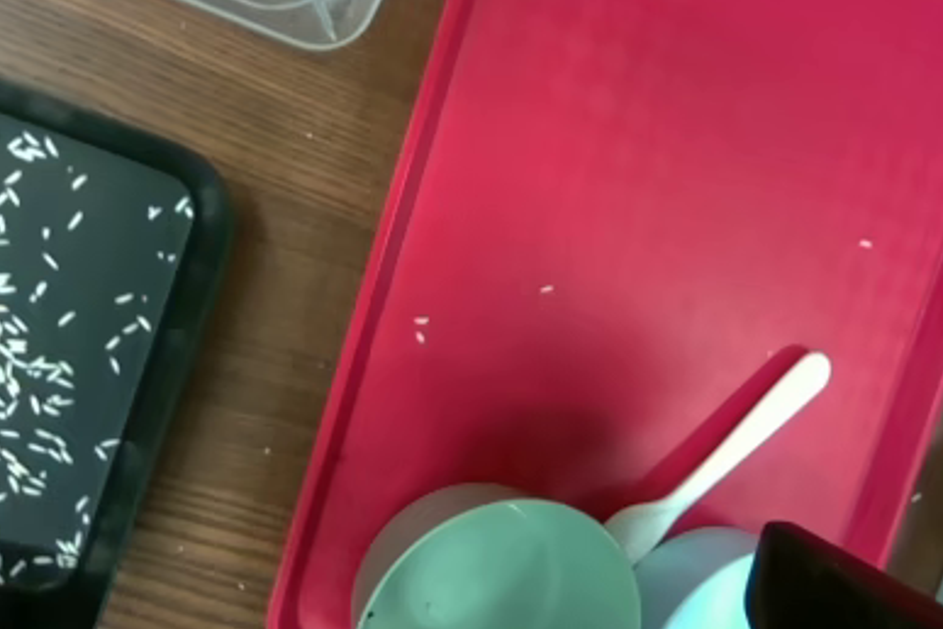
Input: Which direction, left or right, aligns the end effector with the red tray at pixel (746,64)?
A. left
B. right
Output: B
Input: if the hand moves 36 cm straight ahead, does it still fall short of the red tray
A. No
B. Yes
Output: A
Input: Is the white spoon leftward or rightward of the gripper?
A. left
B. right
Output: B
Input: The white spoon: how far in front of the fingers, along the direction the hand points?
A. 10.5 cm
B. 19.8 cm
C. 37.6 cm
Output: B
